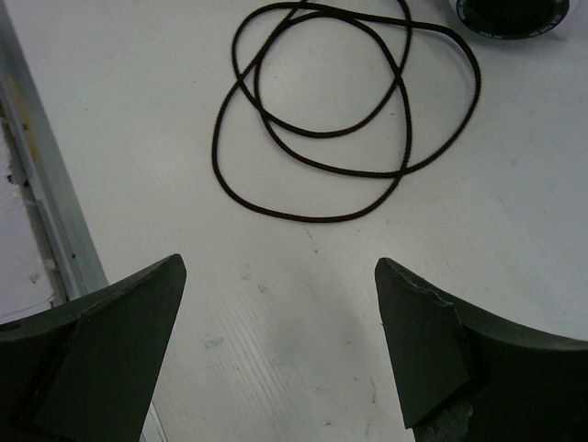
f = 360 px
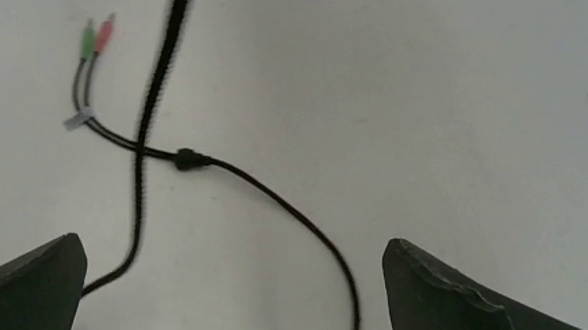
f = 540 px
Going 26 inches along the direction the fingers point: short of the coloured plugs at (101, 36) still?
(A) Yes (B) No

(B)

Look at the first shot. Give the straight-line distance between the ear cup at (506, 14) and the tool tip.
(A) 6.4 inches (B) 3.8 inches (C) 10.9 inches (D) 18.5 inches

(C)

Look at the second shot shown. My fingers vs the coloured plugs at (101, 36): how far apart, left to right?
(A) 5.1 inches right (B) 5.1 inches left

(B)

